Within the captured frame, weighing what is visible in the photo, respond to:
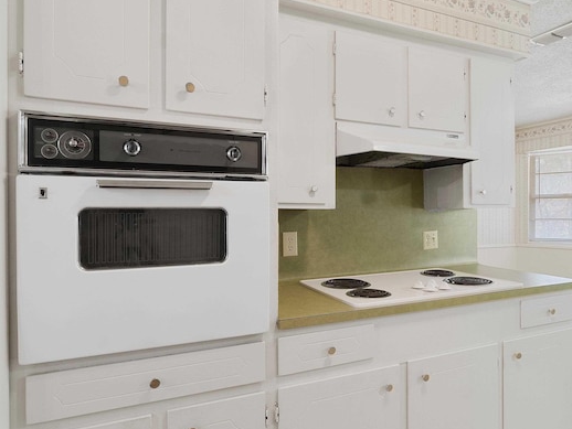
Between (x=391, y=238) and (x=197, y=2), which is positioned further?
(x=391, y=238)

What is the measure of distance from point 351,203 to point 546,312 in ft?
3.71

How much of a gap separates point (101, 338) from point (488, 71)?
94.4 inches

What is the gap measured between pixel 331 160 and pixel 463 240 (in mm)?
1304

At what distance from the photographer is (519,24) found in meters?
2.43

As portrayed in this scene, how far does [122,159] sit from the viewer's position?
1229mm

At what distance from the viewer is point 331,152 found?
1955mm

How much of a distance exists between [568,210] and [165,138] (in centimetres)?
639

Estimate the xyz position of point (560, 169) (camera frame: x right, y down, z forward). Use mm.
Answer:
(4057, -668, 5917)

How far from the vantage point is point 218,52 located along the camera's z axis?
1.35 m

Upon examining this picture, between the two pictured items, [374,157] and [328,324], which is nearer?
[328,324]

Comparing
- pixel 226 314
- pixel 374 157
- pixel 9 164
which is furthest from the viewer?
pixel 374 157

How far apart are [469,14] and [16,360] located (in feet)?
8.55

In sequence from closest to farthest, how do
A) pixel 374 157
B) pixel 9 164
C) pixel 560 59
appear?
1. pixel 9 164
2. pixel 374 157
3. pixel 560 59

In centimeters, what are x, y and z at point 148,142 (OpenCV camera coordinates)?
(-41, -21, 126)

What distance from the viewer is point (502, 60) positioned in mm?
2461

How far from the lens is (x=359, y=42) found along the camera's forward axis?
202 cm

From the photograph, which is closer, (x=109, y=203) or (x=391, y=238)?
(x=109, y=203)

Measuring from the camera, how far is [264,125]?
1427mm

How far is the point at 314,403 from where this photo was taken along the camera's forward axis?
1510 mm

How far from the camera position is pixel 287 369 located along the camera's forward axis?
1.47 meters

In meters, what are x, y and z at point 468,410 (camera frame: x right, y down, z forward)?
(0.81, 0.87, 1.81)

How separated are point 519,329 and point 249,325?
1.38 metres
